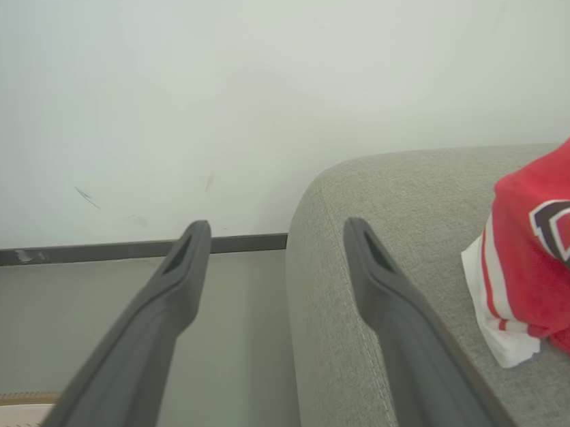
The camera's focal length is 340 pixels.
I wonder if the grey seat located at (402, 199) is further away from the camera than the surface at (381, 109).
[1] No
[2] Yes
1
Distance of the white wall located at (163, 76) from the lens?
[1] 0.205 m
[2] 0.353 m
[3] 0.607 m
3
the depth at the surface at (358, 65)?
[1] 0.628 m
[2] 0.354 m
1
